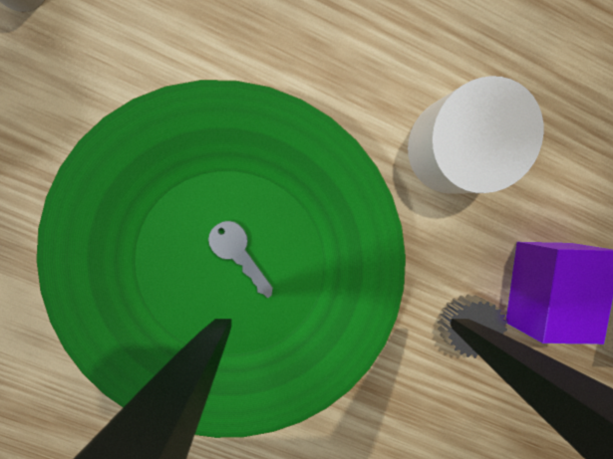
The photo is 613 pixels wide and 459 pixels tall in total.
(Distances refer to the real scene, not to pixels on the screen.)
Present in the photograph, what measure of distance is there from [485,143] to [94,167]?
0.185m

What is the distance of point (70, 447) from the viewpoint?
172 mm

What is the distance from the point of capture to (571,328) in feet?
0.531

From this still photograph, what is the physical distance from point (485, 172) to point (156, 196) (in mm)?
164

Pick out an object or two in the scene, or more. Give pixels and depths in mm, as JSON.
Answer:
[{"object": "gear", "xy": [472, 312], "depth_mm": 173}, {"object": "block", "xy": [562, 292], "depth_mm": 159}, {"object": "cap", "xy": [476, 137], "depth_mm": 146}, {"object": "plate", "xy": [166, 272], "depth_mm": 162}, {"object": "key", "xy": [237, 252], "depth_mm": 161}]

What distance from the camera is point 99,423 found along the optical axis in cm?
17.2

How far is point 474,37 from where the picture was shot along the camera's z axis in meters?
0.169

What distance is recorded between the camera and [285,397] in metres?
0.163

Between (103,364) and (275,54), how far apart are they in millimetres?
187

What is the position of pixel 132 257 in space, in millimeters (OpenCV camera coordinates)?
(-96, 16, 159)

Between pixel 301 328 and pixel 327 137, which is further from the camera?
pixel 301 328

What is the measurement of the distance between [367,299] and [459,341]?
60 mm

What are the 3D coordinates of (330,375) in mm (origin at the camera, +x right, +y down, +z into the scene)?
(12, 81, 163)

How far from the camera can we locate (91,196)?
0.144m

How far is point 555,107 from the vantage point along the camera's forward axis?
17.6 centimetres

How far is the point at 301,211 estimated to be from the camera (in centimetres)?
16.6
